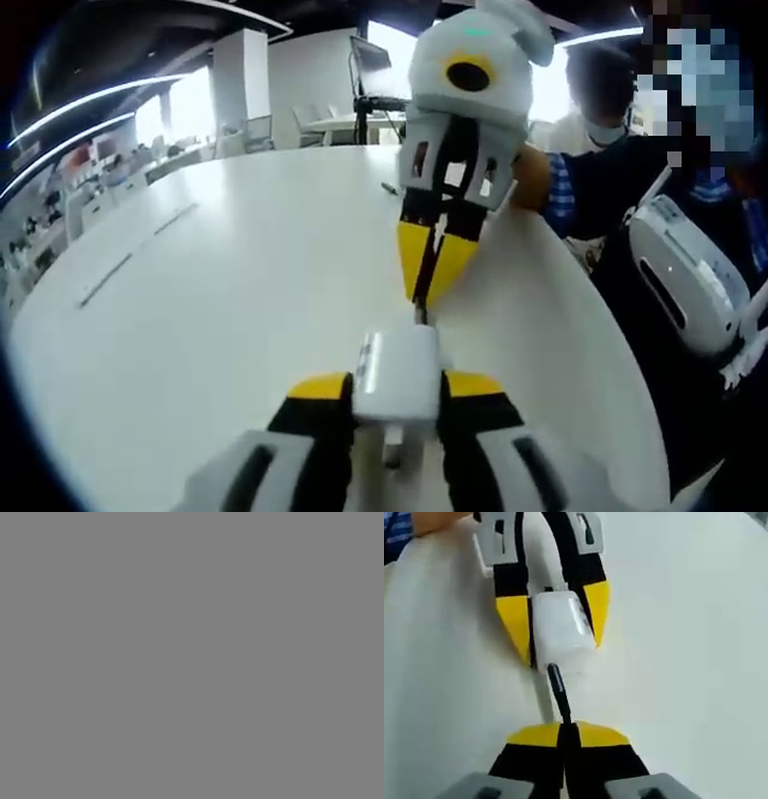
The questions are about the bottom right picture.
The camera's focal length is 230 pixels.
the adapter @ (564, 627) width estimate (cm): 4
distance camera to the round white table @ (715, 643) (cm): 19
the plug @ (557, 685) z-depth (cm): 13
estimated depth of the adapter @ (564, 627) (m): 0.14
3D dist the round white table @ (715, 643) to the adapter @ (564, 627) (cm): 16
